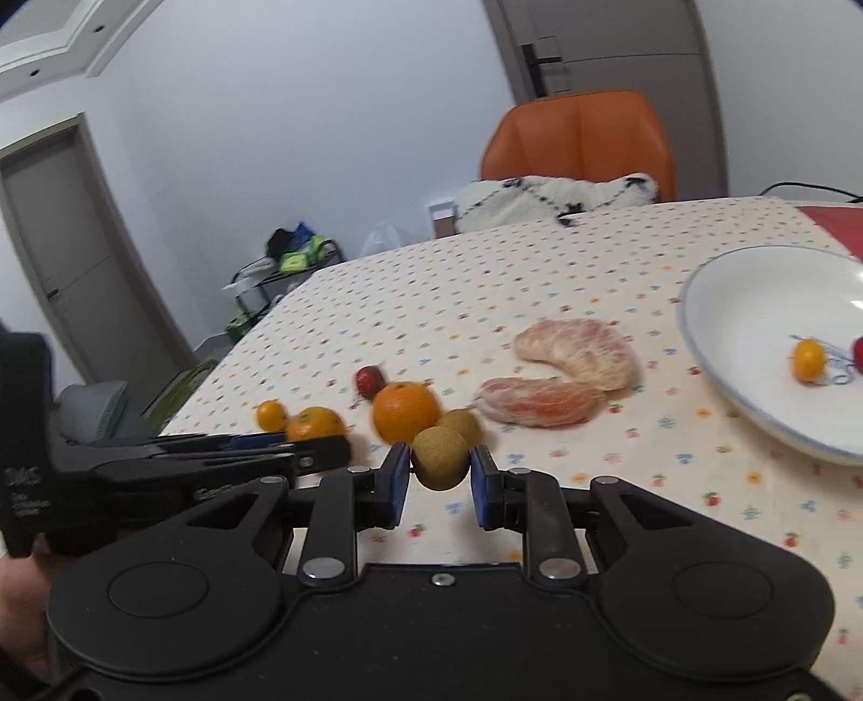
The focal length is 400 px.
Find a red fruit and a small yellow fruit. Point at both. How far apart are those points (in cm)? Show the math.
Red fruit: at (370, 380), depth ≈ 27.7 cm
Small yellow fruit: at (442, 456), depth ≈ 12.8 cm
Offset in the image plane ≈ 5.3 cm
Depth offset = 27.7 - 12.8 = 14.9 cm
Distance = √(offset in the image plane² + depth offset²) = √(5.3² + 14.9²) = 15.8 cm
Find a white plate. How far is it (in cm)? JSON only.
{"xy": [750, 302], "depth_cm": 21.9}
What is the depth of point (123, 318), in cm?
200.3
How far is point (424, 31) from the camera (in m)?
1.275
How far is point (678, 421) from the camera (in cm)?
18.8
